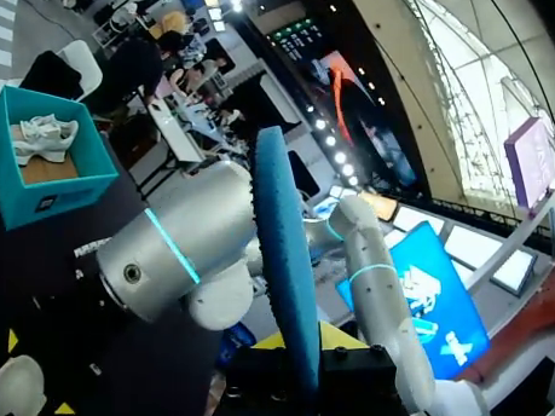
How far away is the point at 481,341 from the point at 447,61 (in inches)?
226.30

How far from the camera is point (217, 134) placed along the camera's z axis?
4.088m

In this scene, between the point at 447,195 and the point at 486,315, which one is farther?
the point at 447,195

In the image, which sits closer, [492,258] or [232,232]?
[232,232]

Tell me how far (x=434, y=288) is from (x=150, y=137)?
9.569 feet

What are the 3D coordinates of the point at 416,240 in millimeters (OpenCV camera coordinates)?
(761, 171, 1252)

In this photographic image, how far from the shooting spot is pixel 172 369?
0.546 meters

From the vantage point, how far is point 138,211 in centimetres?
89.7

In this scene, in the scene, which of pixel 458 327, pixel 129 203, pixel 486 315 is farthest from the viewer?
pixel 486 315

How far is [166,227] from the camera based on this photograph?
22.1 cm

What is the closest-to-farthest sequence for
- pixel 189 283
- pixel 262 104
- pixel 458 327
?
pixel 189 283 < pixel 458 327 < pixel 262 104

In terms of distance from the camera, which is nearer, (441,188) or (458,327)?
(458,327)

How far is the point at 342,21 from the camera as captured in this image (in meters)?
5.248

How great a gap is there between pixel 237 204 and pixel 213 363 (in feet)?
2.334

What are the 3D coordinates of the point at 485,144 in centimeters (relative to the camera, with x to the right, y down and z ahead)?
(443.3, -149.8, 408.4)

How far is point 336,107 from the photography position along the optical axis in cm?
627.4

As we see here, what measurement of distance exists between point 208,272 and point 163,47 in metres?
1.961

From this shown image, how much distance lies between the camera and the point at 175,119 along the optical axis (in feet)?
7.621

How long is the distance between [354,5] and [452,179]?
4.978m

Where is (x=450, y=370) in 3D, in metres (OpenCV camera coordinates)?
(1.085, 1.054, 1.119)

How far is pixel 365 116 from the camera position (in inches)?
241.99

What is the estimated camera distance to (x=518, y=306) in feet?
5.041

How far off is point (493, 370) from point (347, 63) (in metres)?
7.236
